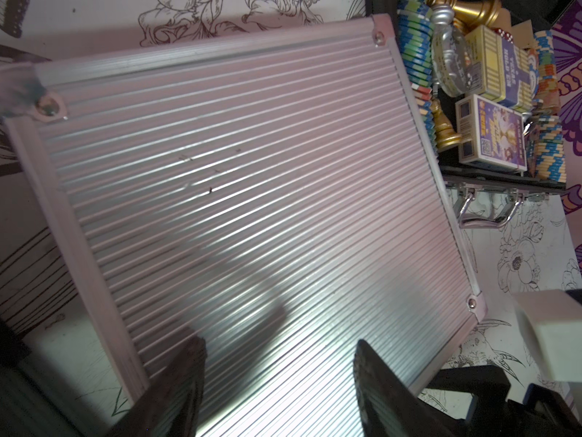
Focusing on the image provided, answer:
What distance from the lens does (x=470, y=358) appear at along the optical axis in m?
0.271

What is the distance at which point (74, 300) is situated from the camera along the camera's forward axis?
126 mm

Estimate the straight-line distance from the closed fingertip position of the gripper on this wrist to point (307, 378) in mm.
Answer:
31

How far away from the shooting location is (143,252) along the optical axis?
0.092m

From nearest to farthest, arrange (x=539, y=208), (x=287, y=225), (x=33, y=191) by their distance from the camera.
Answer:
(x=33, y=191) → (x=287, y=225) → (x=539, y=208)

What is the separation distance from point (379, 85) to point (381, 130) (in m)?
0.028

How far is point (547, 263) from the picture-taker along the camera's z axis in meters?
0.364

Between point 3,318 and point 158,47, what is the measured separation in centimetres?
14.1

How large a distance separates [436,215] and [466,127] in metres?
0.134

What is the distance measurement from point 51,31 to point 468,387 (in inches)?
13.18

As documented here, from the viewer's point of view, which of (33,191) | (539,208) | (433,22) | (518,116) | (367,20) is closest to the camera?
(33,191)

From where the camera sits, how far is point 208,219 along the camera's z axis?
0.341 feet

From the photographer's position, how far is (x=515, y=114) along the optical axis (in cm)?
27.5

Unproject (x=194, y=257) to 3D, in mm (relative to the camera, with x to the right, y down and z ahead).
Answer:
(-41, 15, 100)

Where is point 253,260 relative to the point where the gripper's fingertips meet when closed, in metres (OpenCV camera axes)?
(-0.013, -0.031, 0.015)

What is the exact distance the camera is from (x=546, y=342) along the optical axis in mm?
118

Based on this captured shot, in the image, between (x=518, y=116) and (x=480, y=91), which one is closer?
(x=480, y=91)

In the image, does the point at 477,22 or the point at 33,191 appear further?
the point at 477,22

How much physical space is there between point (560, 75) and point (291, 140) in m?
0.522

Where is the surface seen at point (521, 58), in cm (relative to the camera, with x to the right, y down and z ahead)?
(26.1, -17.1, 28.7)

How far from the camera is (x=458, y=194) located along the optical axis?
0.837 feet

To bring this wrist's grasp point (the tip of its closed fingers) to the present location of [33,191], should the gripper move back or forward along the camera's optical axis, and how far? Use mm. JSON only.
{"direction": "back", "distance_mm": 17}

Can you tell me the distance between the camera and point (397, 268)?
0.150 metres

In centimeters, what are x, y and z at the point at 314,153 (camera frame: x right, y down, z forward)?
(1.2, -3.2, 13.0)

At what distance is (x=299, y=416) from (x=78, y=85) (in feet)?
0.511

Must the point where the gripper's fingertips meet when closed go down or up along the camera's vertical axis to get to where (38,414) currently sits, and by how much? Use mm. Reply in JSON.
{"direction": "down", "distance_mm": 28}
